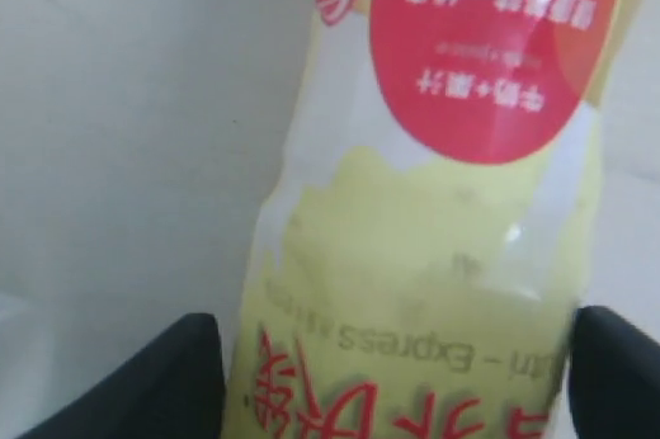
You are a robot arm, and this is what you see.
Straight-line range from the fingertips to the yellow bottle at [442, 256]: 4 cm.
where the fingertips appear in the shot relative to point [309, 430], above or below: Above.
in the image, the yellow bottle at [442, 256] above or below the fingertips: Above.
